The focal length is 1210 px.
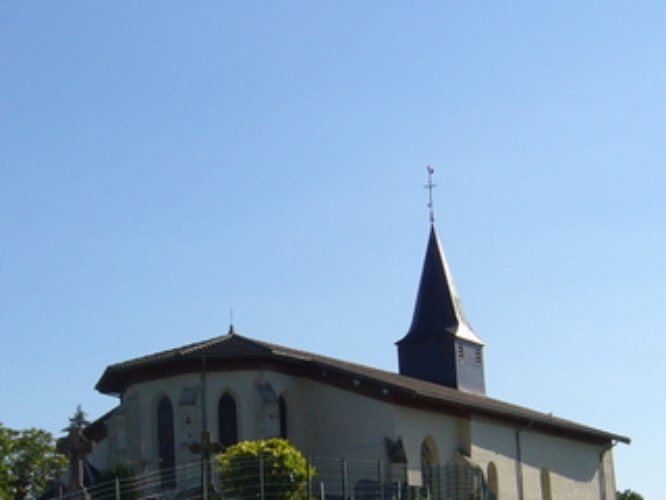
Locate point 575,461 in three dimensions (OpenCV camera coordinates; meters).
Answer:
(8.58, 7.55, 42.92)

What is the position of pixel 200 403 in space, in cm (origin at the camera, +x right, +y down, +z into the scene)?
(-348, 404, 3135)

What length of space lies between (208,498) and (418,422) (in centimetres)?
1738

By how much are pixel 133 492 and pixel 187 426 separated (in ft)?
20.5

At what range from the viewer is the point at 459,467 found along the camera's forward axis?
32.4 meters

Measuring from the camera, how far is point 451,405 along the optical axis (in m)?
33.4

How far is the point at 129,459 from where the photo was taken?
105ft

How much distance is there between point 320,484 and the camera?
19.8 m

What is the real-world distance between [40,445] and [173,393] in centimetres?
2594

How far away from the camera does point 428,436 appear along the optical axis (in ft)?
107

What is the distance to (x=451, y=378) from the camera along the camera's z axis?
41.9m

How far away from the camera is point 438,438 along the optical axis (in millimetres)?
33208

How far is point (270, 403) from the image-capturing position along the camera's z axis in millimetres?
31086

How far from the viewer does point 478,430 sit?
114ft

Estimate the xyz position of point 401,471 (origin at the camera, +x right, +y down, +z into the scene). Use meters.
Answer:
(1.70, 5.55, 29.92)

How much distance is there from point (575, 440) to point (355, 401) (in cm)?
1468
